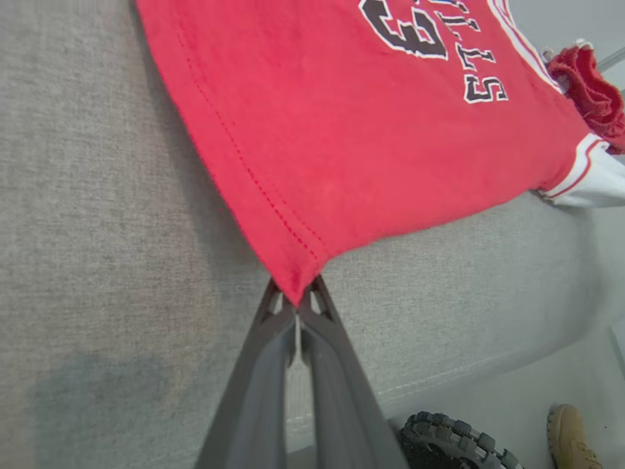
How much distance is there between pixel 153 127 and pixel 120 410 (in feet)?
0.311

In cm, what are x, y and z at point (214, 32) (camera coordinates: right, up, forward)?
(-3.8, 7.8, 12.0)

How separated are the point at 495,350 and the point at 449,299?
0.053 metres

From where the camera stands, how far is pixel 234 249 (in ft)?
0.404

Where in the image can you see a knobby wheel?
[455, 443]

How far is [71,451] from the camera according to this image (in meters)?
0.090

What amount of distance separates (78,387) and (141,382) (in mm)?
18

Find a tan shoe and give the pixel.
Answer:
(566,436)

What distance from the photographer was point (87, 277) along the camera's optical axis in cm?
9.7

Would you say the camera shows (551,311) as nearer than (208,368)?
No

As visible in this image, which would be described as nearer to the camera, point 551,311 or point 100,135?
point 100,135

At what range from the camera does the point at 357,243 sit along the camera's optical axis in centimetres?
13.8

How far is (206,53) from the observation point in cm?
11.6

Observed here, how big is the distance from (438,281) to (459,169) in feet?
0.211

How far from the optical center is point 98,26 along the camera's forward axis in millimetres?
107

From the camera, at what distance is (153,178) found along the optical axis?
0.110 m

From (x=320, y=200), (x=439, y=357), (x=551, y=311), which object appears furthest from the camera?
(x=551, y=311)

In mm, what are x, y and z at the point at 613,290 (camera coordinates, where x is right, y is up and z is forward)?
(316, -59, 333)

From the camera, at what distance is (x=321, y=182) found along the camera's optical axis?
0.130 metres
